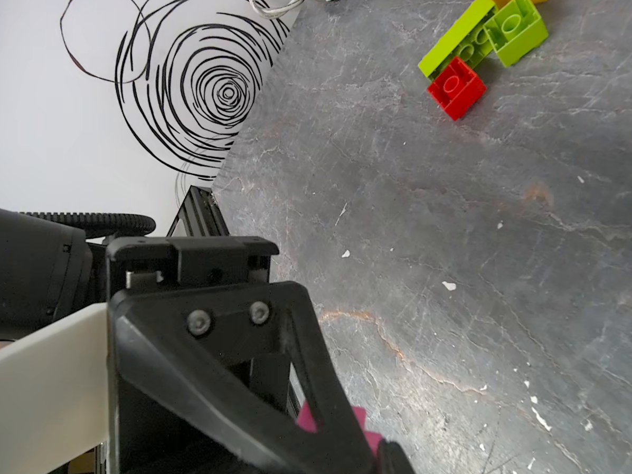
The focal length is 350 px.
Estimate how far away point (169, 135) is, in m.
0.643
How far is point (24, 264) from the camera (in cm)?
15.5
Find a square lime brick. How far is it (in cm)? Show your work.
Position in the image: (515, 29)
Edges: (500, 9), (530, 50)
Size in the image = sqrt((530 - 500)^2 + (50 - 9)^2) = 51 px
True size: about 3.8 cm
Depth = focal length * true size / size in the image = 350 * 3.8 / 51 = 26.1 cm
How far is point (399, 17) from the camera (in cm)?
38.0
